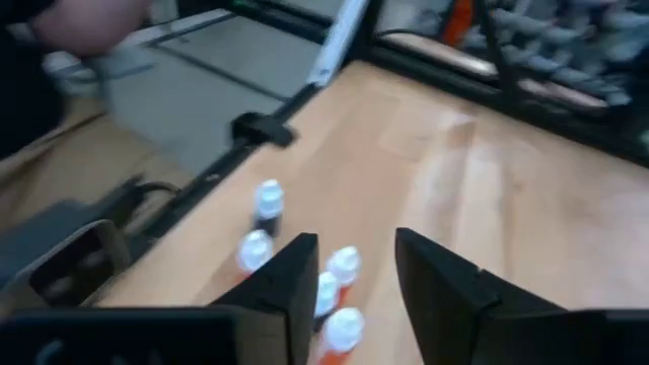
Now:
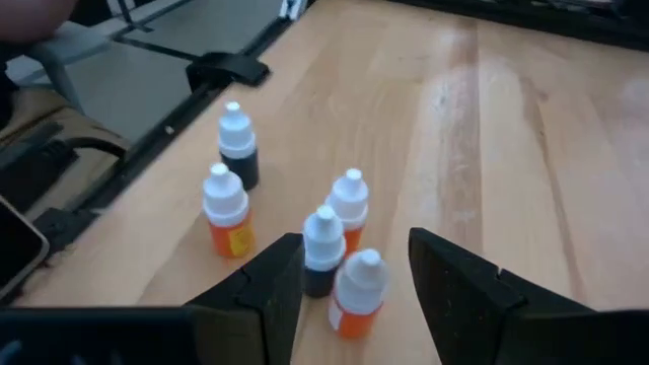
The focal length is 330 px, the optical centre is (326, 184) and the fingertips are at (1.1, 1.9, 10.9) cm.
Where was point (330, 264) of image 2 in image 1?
[324, 311]
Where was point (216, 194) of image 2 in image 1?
[252, 251]
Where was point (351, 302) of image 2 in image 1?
[334, 342]
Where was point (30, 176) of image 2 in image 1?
[120, 215]
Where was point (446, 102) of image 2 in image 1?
[436, 183]
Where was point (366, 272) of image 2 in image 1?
[347, 323]
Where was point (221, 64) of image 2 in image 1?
[256, 124]
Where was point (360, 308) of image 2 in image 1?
[340, 347]
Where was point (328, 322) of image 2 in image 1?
[316, 352]
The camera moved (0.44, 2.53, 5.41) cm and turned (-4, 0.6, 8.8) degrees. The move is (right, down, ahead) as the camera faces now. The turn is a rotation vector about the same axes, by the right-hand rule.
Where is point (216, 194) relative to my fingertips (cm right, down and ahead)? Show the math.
Same point in image 1: (252, 251)
Lens distortion: small
With the camera's turn undone = (252, 251) rotated by (4, -0.6, -8.8) degrees = (259, 238)
Shift in y = 238 - 194 = 44 px
Pixels from centre = 238 - 184 = 54 px
Depth = (focal length * move down - pixels from centre * move ahead) / shift = (330 * 2.53 - 54 * 5.41) / 44 = (834.9 - 292.14) / 44 = 542.76 / 44 = 12.3 cm
Right of the camera = (x - centre x) * depth / focal length = (216 - 326) * 12.3 / 330 = -4.1 cm
Down from the camera = (y - centre y) * depth / focal length = (194 - 184) * 12.3 / 330 = 0.4 cm
From the fingertips = (right, down, depth) - fingertips = (-4.1, 0.4, 12.3) - (1.1, 1.9, 10.9) = (-5.2, -1.5, 1.4) cm
Would closing now pinch that exact spot? no
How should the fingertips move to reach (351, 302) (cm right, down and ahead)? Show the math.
Same point in image 1: (334, 342)
Lens distortion: small, but the shift is too small to rely on once the turn is undone
Depth ~ 11.1 cm
Right of the camera = (x - centre x) * depth / focal length = (351 - 326) * 11.1 / 330 = 0.8 cm
Down from the camera = (y - centre y) * depth / focal length = (302 - 184) * 11.1 / 330 = 4.0 cm
From the fingertips = (right, down, depth) - fingertips = (0.8, 4.0, 11.1) - (1.1, 1.9, 10.9) = (-0.3, 2.1, 0.2) cm
Would closing now pinch that exact spot? no
